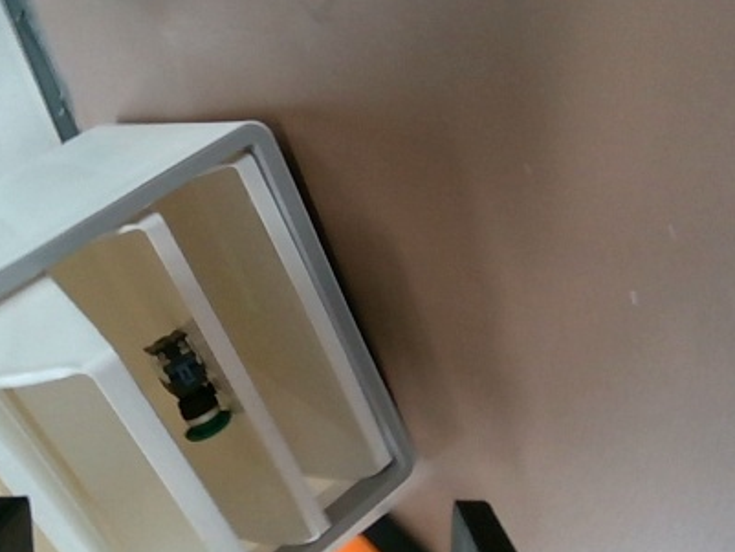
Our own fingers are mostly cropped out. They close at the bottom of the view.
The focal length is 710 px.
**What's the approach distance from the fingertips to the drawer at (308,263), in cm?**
Approx. 28 cm.

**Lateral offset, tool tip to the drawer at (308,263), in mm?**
My estimate is 24 mm right.

